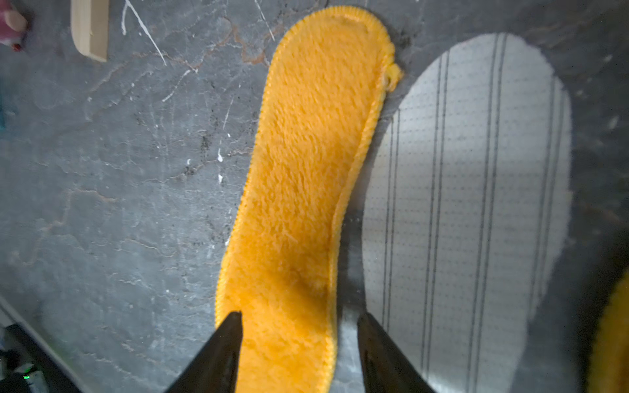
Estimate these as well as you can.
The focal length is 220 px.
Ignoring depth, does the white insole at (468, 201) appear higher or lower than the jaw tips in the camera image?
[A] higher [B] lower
A

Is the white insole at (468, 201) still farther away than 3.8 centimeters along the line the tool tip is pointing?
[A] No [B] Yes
A

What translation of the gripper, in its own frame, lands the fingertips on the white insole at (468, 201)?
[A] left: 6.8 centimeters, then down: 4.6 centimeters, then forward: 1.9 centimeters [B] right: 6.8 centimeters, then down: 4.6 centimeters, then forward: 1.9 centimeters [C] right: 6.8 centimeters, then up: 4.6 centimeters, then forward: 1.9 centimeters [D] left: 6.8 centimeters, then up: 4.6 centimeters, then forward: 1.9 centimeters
C

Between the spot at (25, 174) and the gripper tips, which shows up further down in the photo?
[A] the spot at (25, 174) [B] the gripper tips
B

